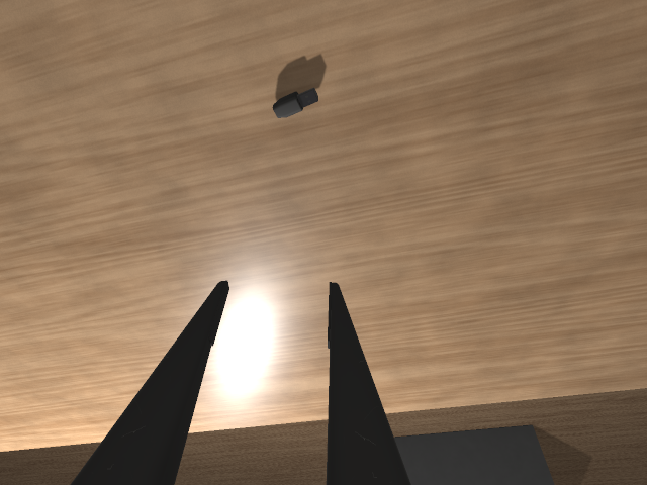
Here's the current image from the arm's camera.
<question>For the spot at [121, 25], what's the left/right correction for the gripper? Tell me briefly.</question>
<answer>Just about 11.3 centimeters to the left.</answer>
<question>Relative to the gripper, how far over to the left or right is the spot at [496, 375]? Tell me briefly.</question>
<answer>Around 22.2 centimeters to the right.</answer>
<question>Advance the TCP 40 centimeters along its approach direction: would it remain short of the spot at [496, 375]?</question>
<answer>no</answer>
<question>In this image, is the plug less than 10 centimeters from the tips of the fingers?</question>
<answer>no</answer>
